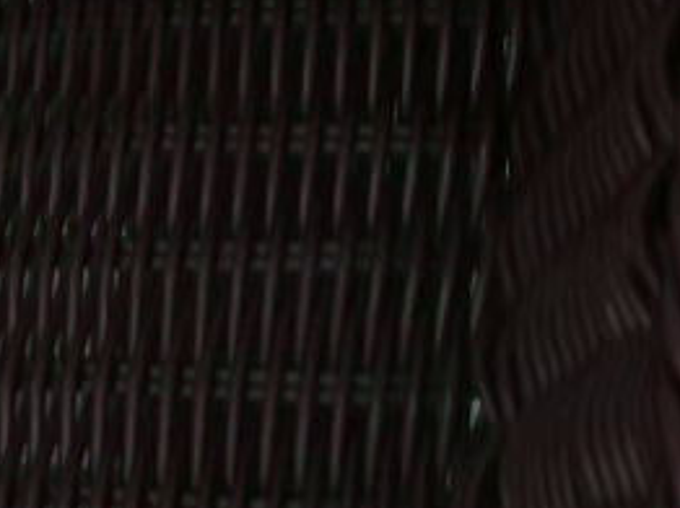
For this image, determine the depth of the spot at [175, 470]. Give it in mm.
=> Approximately 273 mm.
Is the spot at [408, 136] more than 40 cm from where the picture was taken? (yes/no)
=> no
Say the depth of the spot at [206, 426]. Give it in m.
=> I'd say 0.275 m.
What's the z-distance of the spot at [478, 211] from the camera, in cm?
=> It's about 27.7 cm away.
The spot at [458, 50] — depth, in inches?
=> Approximately 11.3 in.
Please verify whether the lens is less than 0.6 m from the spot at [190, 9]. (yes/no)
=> yes
